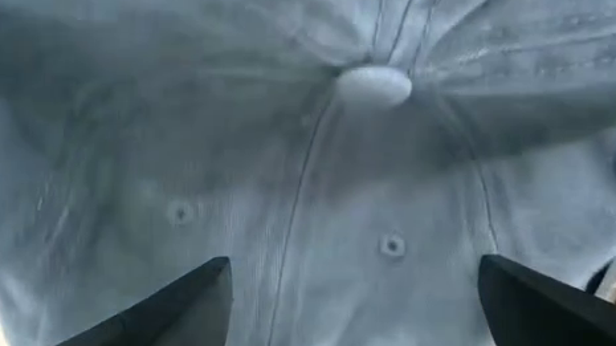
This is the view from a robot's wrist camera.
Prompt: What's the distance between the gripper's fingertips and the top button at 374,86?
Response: 0.050 meters.

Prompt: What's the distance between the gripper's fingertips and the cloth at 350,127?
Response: 0.042 meters.

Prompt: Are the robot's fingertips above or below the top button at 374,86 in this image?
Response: Below.

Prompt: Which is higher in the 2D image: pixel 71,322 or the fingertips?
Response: The fingertips.

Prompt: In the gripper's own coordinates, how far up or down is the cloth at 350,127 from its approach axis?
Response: 0.034 meters up.

